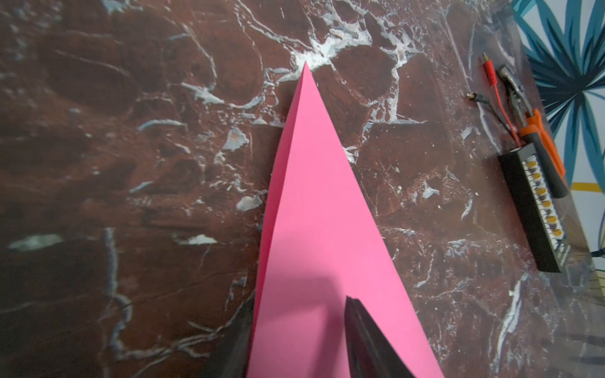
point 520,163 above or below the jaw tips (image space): above
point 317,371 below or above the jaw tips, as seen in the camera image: below
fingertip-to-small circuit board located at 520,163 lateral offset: right 264 mm
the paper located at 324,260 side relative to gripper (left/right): right
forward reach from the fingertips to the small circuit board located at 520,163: 178 mm
